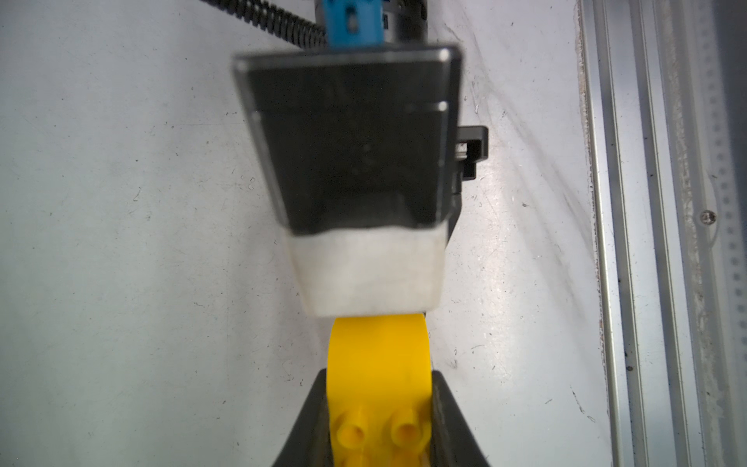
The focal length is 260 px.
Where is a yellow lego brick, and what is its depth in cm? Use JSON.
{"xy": [379, 390], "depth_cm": 7.9}
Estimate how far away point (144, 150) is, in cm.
19.2
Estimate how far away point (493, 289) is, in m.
0.188
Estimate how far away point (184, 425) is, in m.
0.177
